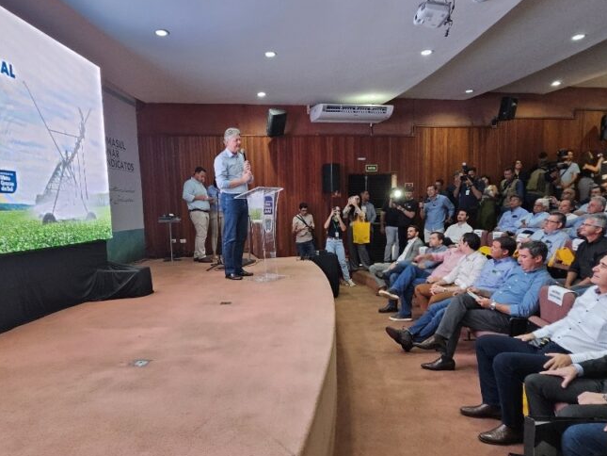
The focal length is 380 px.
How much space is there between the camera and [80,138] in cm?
377

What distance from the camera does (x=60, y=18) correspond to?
4.03 m

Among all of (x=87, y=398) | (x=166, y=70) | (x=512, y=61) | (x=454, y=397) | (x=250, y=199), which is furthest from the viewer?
(x=512, y=61)

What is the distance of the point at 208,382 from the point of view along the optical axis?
1.81 m

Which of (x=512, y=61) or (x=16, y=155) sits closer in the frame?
(x=16, y=155)

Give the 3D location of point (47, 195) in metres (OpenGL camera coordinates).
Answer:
(-2.26, 0.28, -3.19)

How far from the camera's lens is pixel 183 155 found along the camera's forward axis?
783 cm

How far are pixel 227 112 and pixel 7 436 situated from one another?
7412mm

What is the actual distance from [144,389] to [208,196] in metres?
5.41

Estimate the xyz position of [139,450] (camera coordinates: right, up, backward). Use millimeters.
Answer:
(-579, -782, -1250)

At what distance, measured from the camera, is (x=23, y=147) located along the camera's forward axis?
2907mm

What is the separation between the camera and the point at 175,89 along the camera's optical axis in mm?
6772

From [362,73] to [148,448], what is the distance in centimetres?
617

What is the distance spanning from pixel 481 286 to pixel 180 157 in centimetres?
622

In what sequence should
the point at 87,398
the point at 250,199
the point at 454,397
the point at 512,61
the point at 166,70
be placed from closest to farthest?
the point at 87,398, the point at 454,397, the point at 250,199, the point at 166,70, the point at 512,61

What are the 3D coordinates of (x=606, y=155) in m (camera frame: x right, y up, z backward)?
(6.30, 1.47, -8.82)

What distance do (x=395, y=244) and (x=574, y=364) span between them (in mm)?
5831

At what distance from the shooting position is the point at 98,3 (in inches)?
144

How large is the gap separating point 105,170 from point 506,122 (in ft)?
28.6

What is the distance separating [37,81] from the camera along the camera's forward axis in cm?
313

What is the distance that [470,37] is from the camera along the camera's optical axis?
5.11m

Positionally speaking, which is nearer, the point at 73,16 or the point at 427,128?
the point at 73,16
